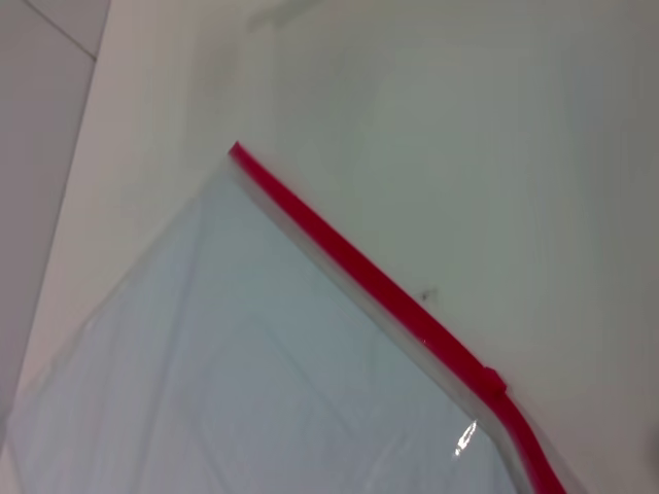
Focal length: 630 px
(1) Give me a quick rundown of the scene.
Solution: A clear plastic sheet or bag with a red strip along one edge lies on a pale, plain surface. The strip has a small raised red piece on it and bends near the bottom of the view. A grey area with a thin dark line shows at the upper left.
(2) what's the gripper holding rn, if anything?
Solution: Nothing visible; no gripper in view
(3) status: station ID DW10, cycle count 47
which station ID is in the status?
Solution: The station ID is DW10.
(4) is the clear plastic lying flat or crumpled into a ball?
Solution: Lying mostly flat
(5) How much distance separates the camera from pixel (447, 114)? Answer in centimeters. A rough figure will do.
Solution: 32 centimetres
